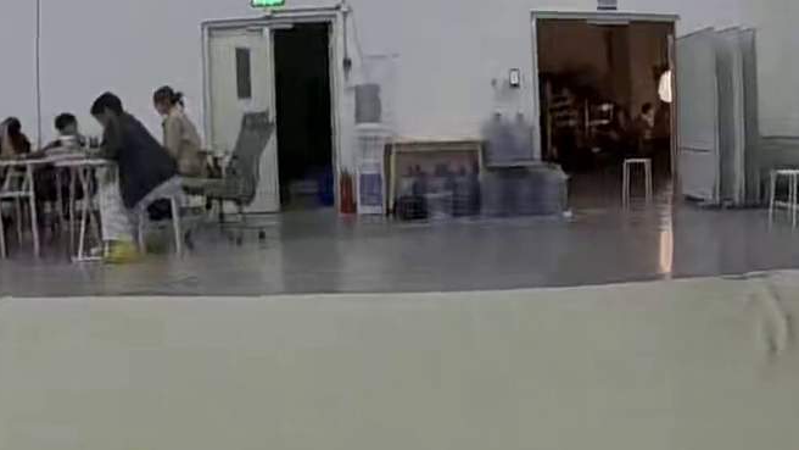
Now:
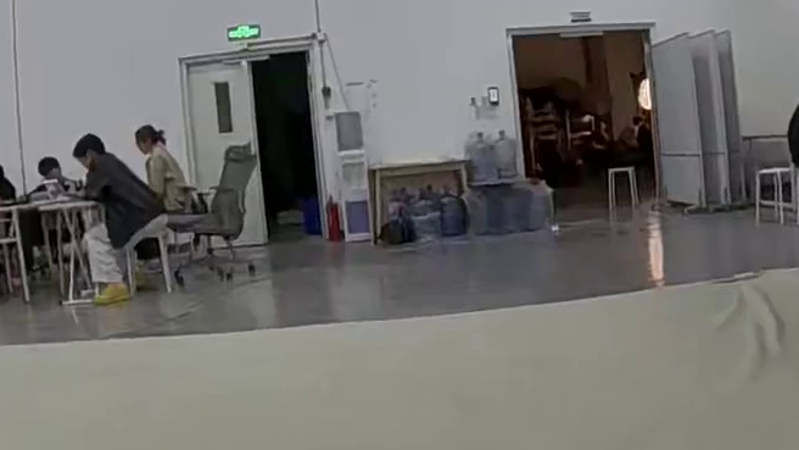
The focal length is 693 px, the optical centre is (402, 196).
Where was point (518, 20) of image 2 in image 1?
[543, 4]
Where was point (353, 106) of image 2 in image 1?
[373, 79]
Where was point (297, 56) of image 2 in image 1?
[320, 26]
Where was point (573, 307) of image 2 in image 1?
[584, 294]
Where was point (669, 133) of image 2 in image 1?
[687, 127]
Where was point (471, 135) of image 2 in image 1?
[490, 117]
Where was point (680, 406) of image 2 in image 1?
[688, 399]
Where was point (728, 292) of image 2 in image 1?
[739, 289]
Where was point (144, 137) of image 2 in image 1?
[162, 98]
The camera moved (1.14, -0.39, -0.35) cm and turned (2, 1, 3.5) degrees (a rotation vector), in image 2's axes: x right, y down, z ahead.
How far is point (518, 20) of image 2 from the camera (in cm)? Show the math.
Match in image 1: (543, 4)
Lens distortion: small
Corrected for the turn = (543, 4) rotated by (-2, -1, -3.5) degrees = (518, 23)
Shift in y = 23 - 20 = 3 px, too small to triangulate
Depth by eye ~ 713.4 cm
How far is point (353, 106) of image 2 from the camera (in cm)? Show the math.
Match in image 1: (373, 79)
Lens distortion: small
Corrected for the turn = (373, 79) rotated by (-2, -1, -3.5) degrees = (355, 106)
Shift in x = 355 - 353 = 2 px, too small to triangulate
Depth by eye ~ 705.7 cm
